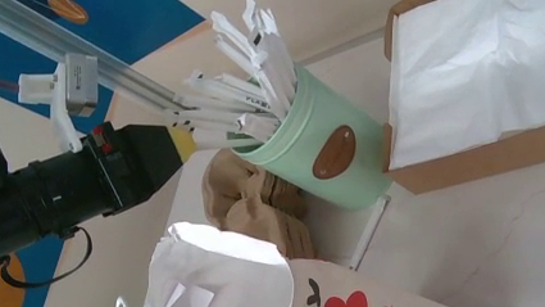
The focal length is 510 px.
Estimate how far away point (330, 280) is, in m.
0.244
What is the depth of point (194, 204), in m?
0.839
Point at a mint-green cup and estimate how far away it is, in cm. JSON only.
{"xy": [323, 149], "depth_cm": 48.1}
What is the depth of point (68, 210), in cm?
37.8
